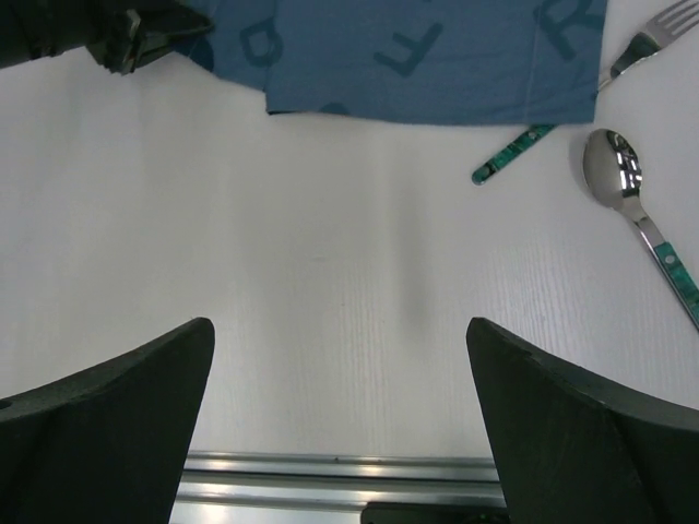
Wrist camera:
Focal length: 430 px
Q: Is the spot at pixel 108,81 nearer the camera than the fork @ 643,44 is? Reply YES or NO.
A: NO.
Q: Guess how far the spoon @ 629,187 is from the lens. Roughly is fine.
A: 31 cm.
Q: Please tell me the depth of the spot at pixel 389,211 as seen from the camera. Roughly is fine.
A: Somewhere near 37 cm.
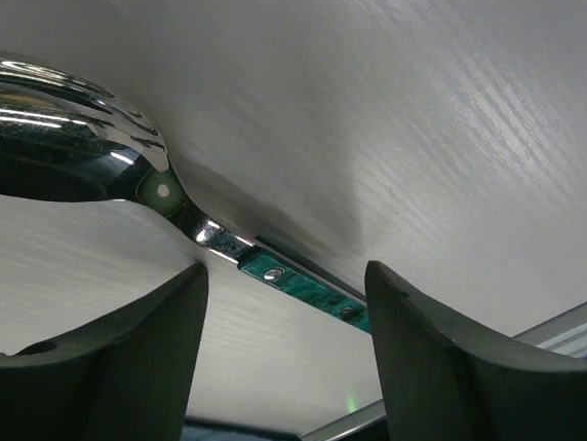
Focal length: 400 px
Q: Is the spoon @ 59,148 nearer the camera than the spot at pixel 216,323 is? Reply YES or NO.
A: YES.
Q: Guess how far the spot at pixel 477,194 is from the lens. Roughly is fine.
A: 14 cm.
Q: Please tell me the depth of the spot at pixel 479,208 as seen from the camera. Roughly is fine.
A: Somewhere near 15 cm.
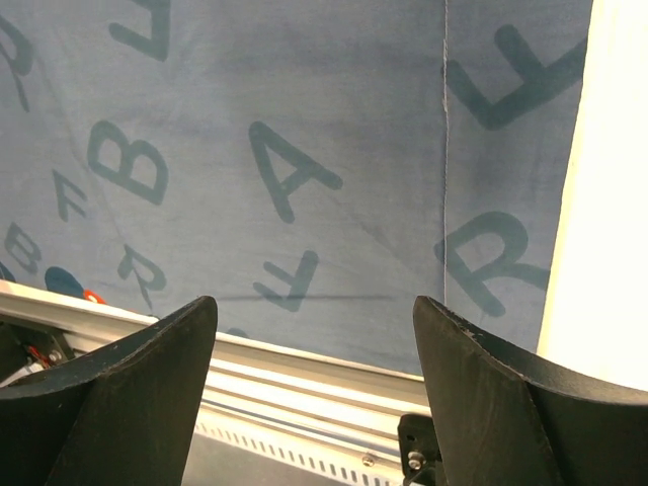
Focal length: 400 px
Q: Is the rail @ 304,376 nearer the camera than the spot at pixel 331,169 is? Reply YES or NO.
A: NO.
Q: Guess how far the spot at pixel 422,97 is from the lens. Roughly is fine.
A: 17 cm.
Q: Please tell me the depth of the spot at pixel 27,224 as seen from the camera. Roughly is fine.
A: Somewhere near 37 cm.
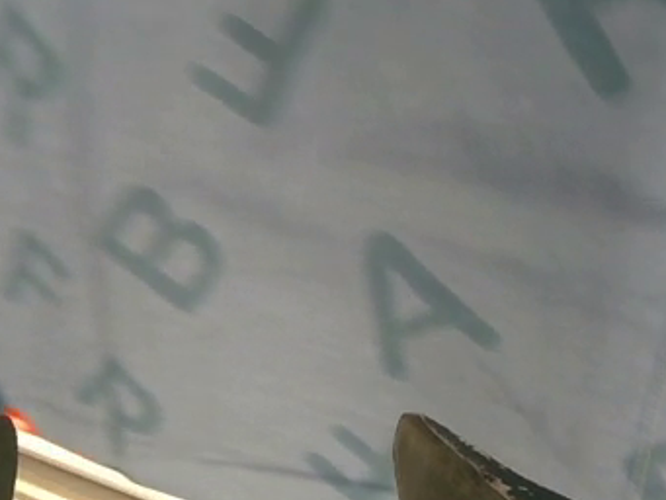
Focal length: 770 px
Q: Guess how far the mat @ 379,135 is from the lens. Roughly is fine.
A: 28 cm.
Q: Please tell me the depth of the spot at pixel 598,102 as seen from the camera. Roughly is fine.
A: Somewhere near 25 cm.
